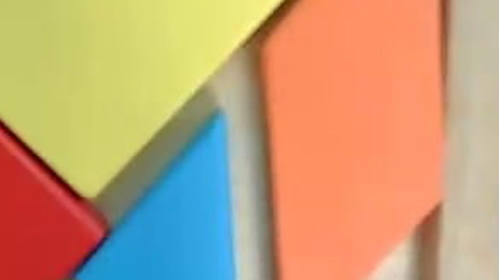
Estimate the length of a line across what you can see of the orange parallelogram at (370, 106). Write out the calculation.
Real span ≈ 2.6 cm
Endpoints: (264, 108), (444, 105)
Span in the image = sqrt((444 - 264)^2 + (108 - 105)^2) = 180 px
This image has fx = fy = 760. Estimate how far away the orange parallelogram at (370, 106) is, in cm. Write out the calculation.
Distance = focal length * real span / span in the image = 760 * 2.6 / 180 = 11.0 cm
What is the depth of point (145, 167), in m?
0.119
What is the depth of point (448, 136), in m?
0.112
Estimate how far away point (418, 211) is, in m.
0.114
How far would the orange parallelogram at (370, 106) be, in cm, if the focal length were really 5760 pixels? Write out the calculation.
Distance = focal length * real span / span in the image = 5760 * 2.6 / 180 = 83.2 cm
